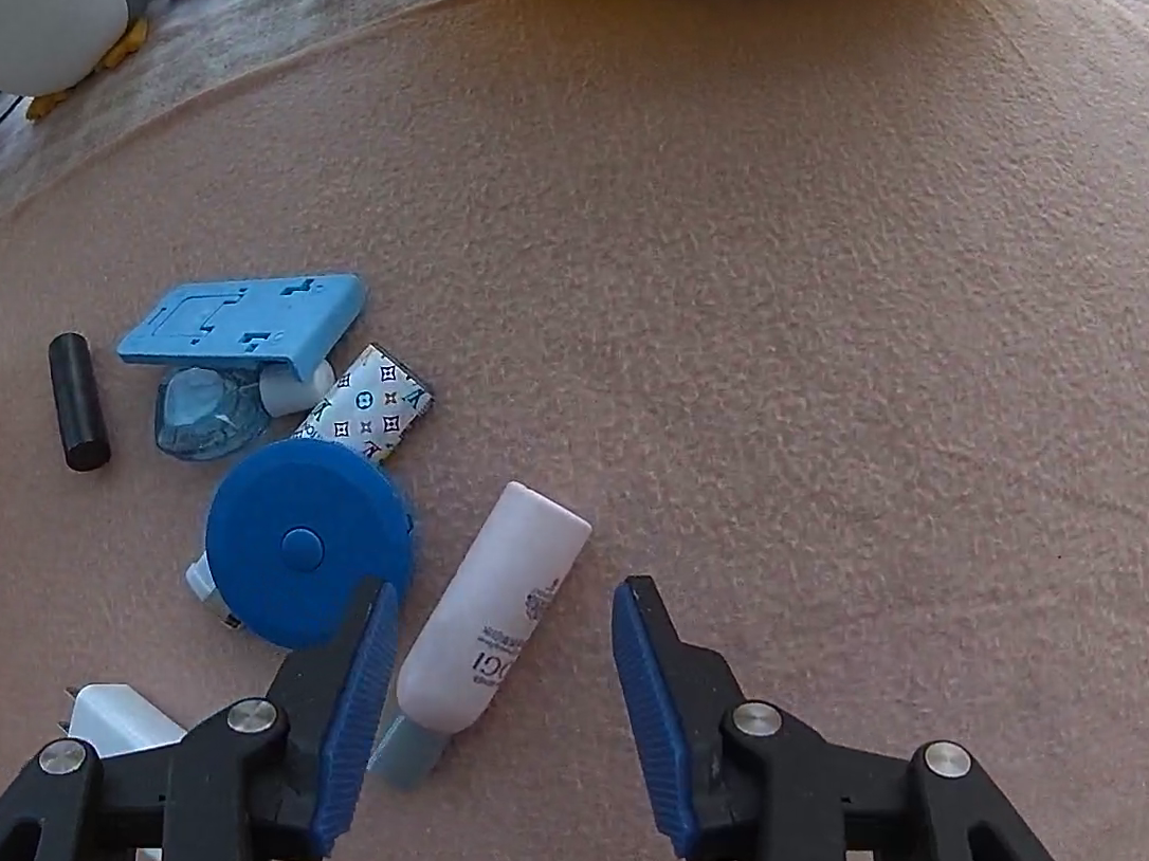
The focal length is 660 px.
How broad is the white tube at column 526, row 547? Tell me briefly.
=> About 2.0 cm, judging by the image.
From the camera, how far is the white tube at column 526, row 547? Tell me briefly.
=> Roughly 12.9 cm.
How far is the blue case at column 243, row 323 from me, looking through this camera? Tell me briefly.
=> Estimated at 17.0 cm.
